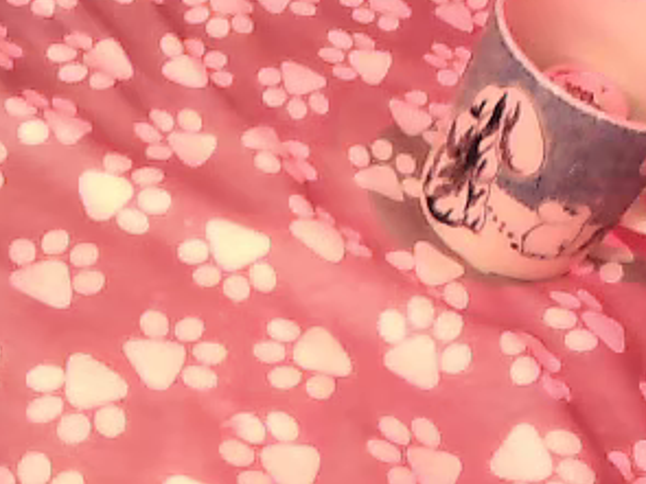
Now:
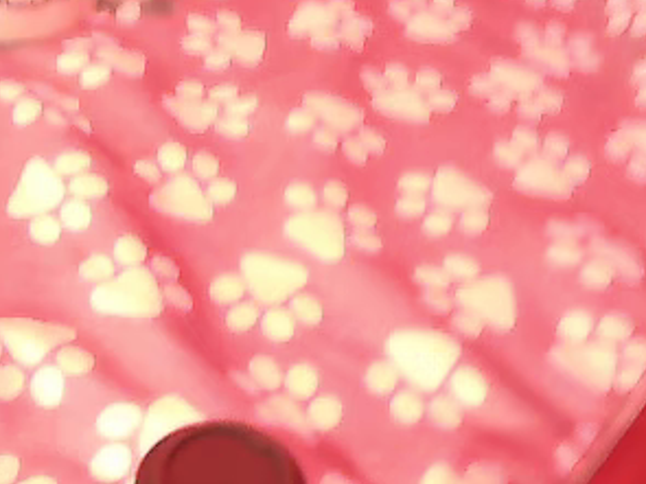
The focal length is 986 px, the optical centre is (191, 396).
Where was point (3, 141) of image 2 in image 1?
[494, 391]
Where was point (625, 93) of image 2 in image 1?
out of view
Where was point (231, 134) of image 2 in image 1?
out of view
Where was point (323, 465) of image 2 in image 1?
out of view
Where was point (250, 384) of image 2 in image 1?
out of view
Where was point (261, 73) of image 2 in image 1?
out of view
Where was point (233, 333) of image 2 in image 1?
out of view
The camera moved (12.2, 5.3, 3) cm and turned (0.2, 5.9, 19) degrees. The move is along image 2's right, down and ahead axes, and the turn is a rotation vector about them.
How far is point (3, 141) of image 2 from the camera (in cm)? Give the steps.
Same point in image 1: (494, 391)
Lens distortion: small
Without the rotation = (494, 391) rotated by (-0.2, -5.9, -19) degrees = (371, 315)
Parallax in x = 371 − 3 = 368 px
Pixels from centre = 371 − 191 = 180 px
Depth = (focal length × move right − pixels from centre × move ahead) ÷ parallax = (986 × 12.2 − 180 × 3) ÷ 368 = (12029.2 − 540) ÷ 368 = 11489.2 ÷ 368 = 31.2 cm
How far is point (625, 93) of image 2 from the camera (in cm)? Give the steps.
Same point in image 1: out of view, so can't triangulate
Depth ≈ 36.7 cm
